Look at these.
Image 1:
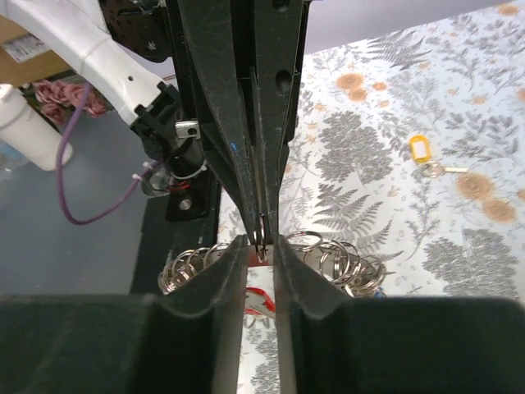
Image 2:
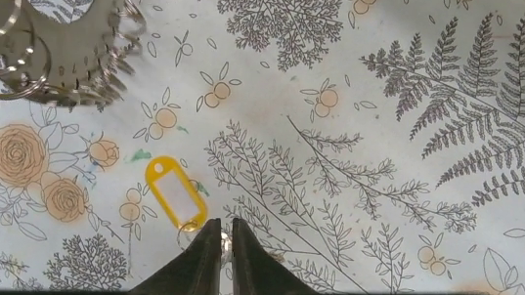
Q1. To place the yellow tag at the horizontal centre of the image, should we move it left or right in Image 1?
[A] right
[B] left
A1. B

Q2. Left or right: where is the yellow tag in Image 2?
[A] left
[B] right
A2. A

